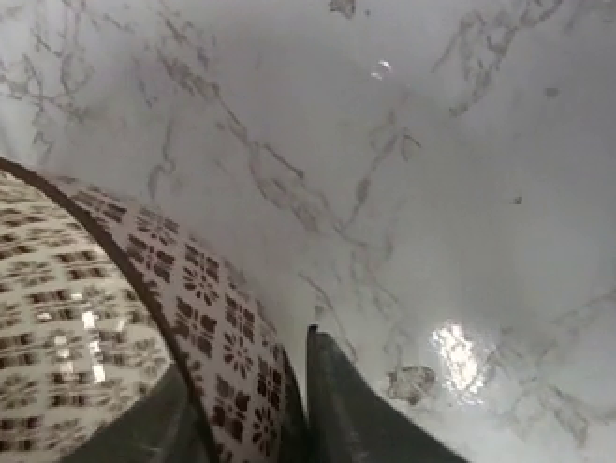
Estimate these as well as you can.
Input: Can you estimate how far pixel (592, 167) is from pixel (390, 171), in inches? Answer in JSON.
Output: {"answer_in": 1.5}
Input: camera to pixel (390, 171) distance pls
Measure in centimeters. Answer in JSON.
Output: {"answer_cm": 14.8}
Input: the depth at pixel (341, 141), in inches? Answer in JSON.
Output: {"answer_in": 5.9}
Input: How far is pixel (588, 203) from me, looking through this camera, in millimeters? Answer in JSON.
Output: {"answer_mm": 135}
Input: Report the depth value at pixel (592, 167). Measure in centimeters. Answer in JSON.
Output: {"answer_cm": 13.2}
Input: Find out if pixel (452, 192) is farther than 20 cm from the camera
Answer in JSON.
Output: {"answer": false}
